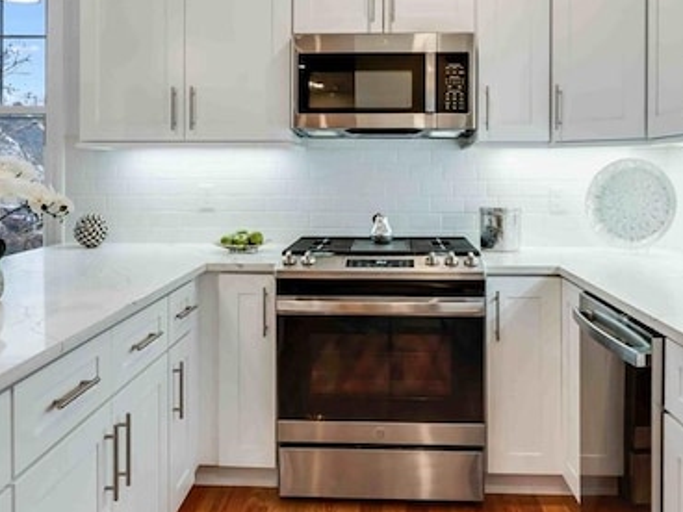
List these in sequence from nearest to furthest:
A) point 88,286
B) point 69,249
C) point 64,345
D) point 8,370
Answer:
point 8,370 < point 64,345 < point 88,286 < point 69,249

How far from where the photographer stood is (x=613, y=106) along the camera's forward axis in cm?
302

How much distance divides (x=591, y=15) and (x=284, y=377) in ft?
6.20

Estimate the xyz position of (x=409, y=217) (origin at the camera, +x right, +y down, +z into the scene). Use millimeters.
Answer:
(319, -177, 3591)

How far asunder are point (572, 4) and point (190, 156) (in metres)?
1.83

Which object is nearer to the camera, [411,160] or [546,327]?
[546,327]

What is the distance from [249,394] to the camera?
307cm

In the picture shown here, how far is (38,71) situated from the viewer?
3.75 m

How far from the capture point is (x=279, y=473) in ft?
9.87

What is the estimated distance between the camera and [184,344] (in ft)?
9.25

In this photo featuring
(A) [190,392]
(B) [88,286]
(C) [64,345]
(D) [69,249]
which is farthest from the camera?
(D) [69,249]

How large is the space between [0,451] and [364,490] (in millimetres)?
1831

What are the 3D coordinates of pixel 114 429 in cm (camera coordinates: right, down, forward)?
(-59, 45, 200)

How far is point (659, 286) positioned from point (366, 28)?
1645 millimetres

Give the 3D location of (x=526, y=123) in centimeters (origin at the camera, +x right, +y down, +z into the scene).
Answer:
(78, -56, 322)

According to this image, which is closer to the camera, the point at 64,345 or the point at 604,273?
the point at 64,345

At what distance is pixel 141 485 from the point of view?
2.28 metres

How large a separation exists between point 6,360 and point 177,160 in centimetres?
237

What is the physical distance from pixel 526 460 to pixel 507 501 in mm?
178

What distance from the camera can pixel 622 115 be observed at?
2.99 m

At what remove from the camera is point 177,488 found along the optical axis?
8.92 ft

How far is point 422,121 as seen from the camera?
3.15 meters
